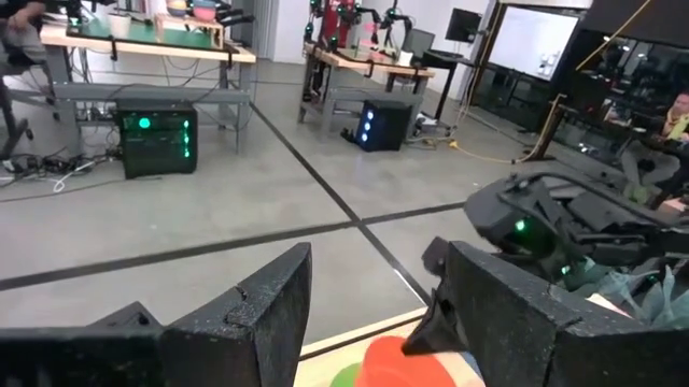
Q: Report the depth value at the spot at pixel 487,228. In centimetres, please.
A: About 31.9 centimetres
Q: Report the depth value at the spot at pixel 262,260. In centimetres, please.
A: About 187.6 centimetres
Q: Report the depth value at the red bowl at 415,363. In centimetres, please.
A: About 40.3 centimetres
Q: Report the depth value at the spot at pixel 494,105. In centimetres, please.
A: About 508.2 centimetres
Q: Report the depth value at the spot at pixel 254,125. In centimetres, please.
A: About 339.9 centimetres
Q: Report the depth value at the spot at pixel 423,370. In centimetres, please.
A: About 40.0 centimetres
